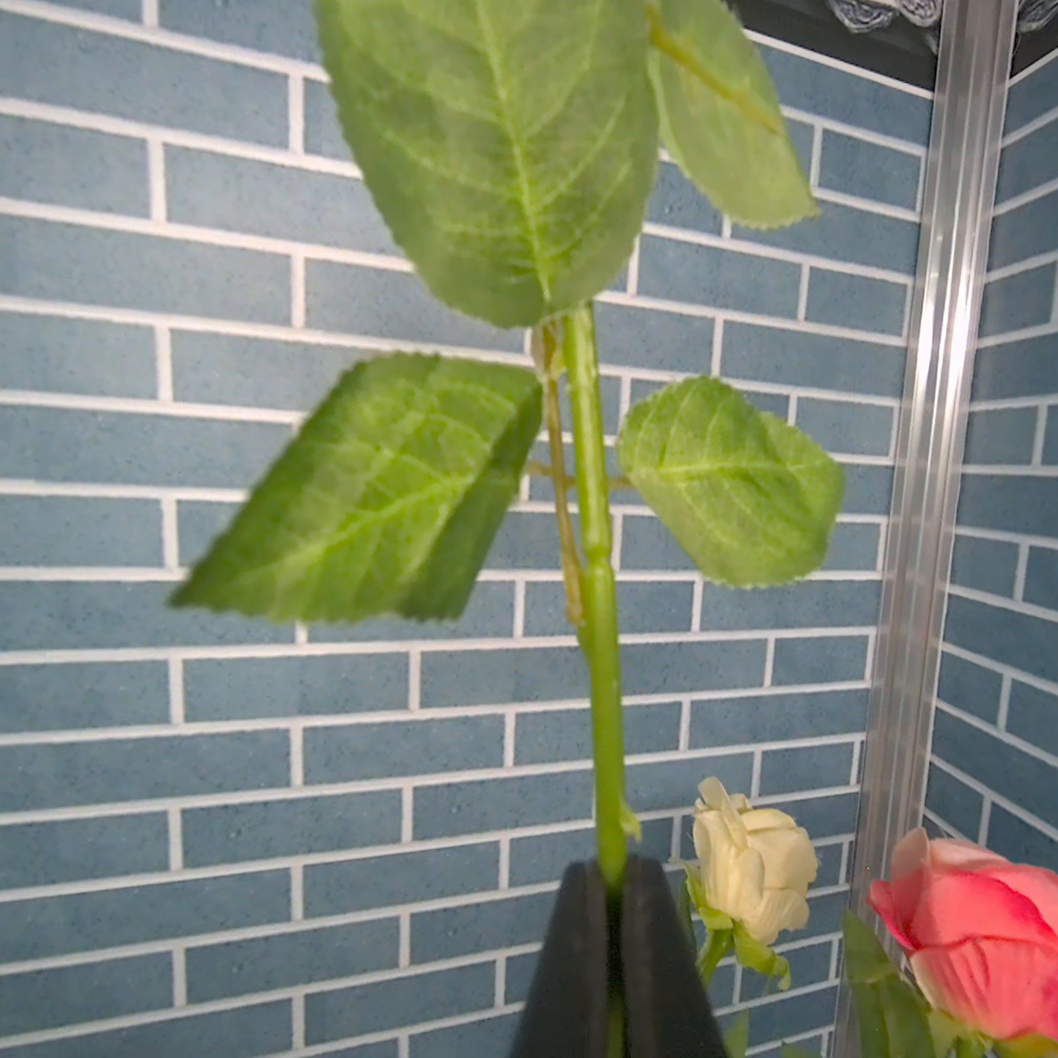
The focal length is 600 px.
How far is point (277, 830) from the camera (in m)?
0.362
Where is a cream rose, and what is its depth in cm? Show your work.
Pixel: (754, 847)
Edge pixels: (692, 838), (804, 894)
Size in pixels = √((804 − 692)² + (894 − 838)²) = 125 px
True size ≈ 5.6 cm
Depth = focal length × true size / size in pixels = 600 × 5.6 / 125 = 26.9 cm
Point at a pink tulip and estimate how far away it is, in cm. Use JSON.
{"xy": [1016, 952], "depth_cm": 19.0}
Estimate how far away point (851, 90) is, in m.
0.409
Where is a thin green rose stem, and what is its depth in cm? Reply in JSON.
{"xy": [593, 501], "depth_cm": 8.2}
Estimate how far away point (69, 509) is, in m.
0.311
